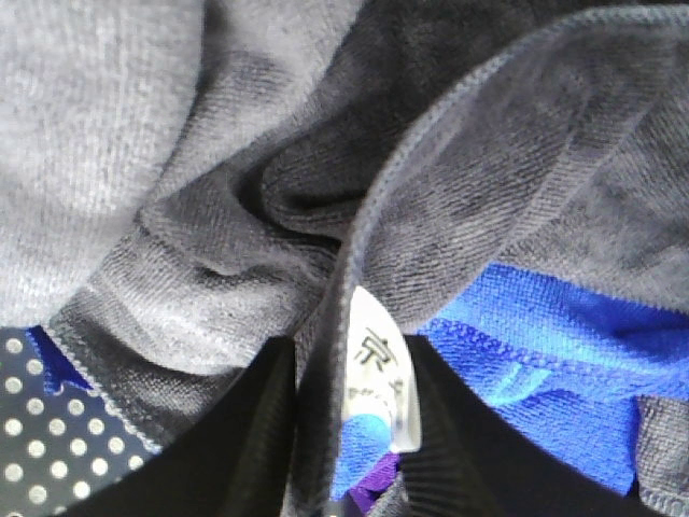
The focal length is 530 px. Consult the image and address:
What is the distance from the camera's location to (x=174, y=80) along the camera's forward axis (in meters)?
0.096

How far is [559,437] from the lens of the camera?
17.6 centimetres

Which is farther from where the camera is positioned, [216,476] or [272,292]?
[272,292]

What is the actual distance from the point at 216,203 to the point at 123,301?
4.6cm

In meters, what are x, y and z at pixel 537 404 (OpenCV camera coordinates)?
(0.064, 0.056, 0.176)

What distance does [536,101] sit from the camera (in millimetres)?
126

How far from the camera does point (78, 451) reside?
17.9 cm

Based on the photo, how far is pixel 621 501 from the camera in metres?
0.061

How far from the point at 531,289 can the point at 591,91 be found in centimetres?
5.3

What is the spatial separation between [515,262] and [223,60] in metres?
0.092

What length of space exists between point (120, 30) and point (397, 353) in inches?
2.88

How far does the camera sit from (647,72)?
127 millimetres

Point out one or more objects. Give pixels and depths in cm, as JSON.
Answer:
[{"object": "blue cloth", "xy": [561, 357], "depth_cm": 14.7}, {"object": "dark charcoal-grey towel", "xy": [484, 184], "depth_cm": 13.5}, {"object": "white label", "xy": [377, 365], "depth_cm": 9.7}]

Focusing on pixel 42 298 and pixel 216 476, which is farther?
pixel 42 298

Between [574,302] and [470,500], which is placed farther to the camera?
[574,302]

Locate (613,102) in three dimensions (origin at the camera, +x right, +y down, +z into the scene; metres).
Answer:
(0.065, -0.032, 0.130)

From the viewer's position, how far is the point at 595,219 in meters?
0.145

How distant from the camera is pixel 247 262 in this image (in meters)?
0.143
